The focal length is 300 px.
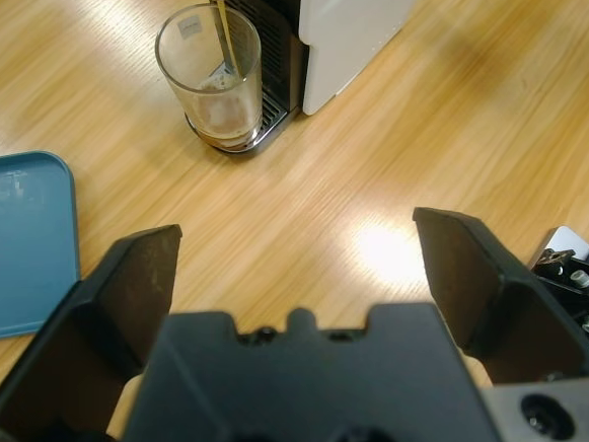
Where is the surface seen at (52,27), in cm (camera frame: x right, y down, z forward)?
(-26.5, -21.1, 33.8)

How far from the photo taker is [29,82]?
31.9 cm

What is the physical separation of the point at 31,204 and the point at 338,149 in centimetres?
30.3

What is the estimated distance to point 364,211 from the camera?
30.5 cm

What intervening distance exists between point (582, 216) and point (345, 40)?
1.010ft

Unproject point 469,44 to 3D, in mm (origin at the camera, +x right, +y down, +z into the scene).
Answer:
(204, -205, 367)

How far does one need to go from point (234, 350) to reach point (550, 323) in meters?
0.069

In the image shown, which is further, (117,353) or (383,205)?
(383,205)

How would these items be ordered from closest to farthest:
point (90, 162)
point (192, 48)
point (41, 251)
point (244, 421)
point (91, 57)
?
point (244, 421) → point (192, 48) → point (41, 251) → point (90, 162) → point (91, 57)

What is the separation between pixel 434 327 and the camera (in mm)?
52

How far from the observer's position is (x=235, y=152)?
0.945ft

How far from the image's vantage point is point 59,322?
6.5 centimetres

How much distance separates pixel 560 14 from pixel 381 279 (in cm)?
42.3

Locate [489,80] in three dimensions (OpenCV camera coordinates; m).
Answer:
(0.221, -0.159, 0.355)

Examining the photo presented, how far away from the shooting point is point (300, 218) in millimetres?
299

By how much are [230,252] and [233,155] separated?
9.2 centimetres

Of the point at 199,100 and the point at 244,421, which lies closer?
the point at 244,421

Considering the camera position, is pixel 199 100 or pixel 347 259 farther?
pixel 347 259

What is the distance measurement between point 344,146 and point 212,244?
16.8 cm

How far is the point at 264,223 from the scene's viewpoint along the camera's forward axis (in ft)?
0.969

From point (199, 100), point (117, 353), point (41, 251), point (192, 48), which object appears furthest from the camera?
point (41, 251)

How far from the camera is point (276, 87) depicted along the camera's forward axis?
11.37 inches

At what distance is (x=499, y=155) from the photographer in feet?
1.086
